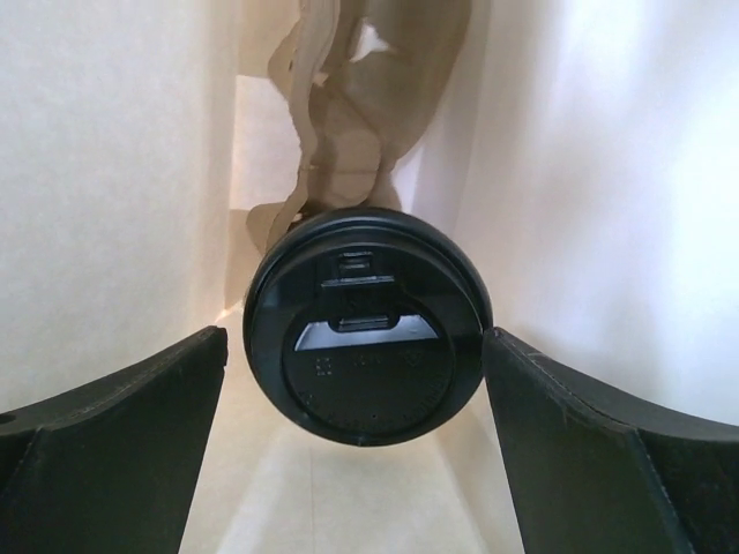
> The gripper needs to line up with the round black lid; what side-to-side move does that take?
right by 0.005 m
